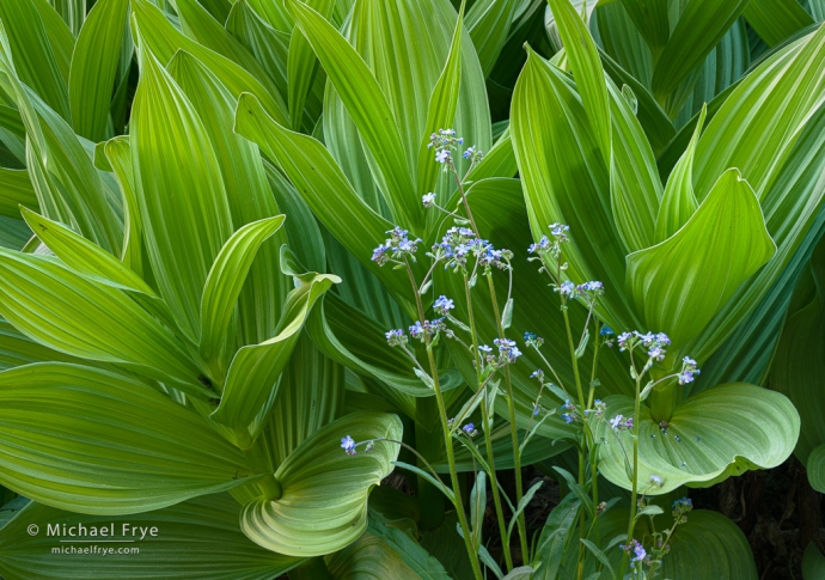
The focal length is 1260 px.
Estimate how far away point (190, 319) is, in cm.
108.1
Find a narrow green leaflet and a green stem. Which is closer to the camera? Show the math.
Narrow green leaflet: at (193, 185), depth: about 106.5 cm
Green stem: at (488, 432), depth: about 93.2 cm
Comparison: 93.2 < 106.5
Closer: green stem
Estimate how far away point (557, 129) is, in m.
1.071
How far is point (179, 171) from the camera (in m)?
1.060
